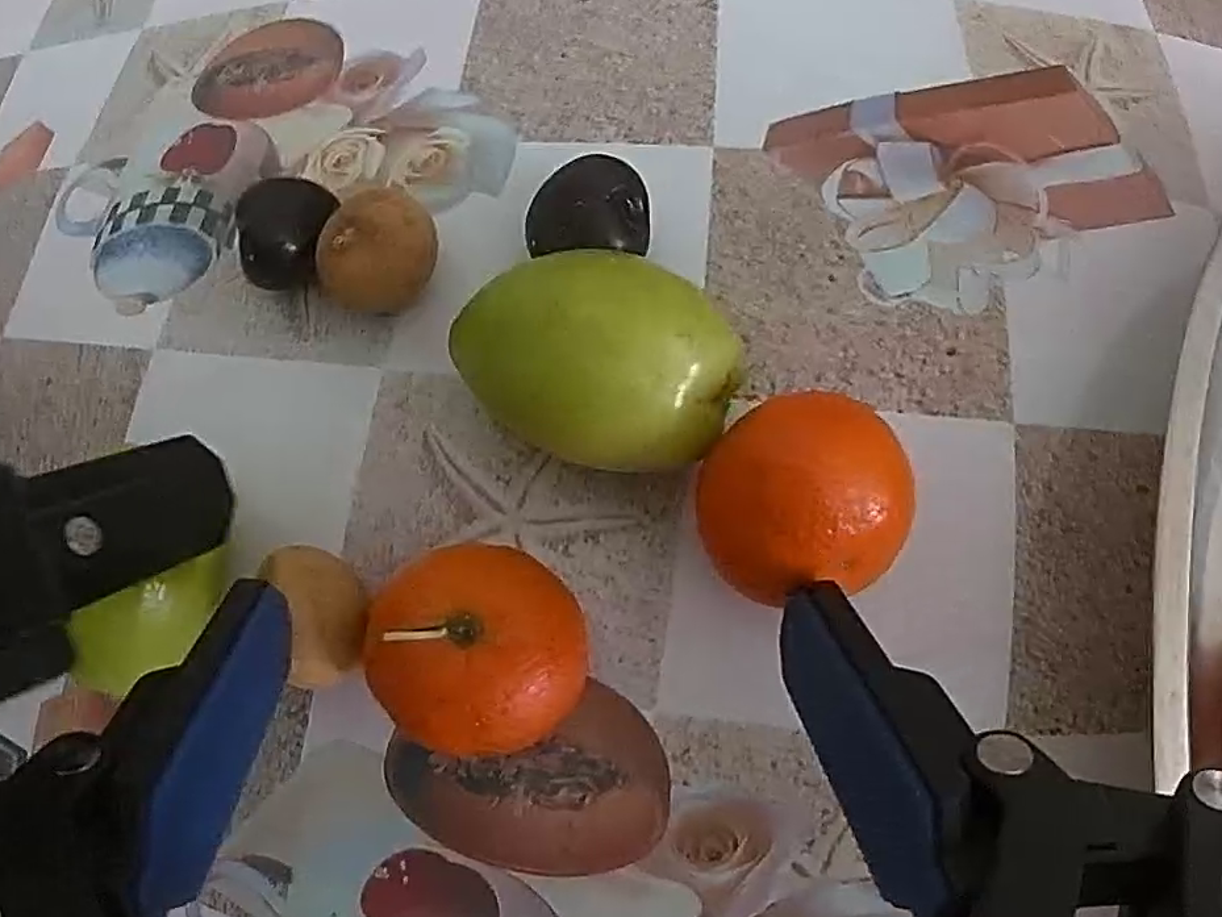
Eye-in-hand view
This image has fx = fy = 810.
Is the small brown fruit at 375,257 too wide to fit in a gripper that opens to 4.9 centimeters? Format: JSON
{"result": false}
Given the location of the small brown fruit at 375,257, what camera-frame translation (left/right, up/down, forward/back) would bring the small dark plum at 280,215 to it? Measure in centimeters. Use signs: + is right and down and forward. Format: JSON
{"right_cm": 2.4, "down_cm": 1.2, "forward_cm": -1.1}
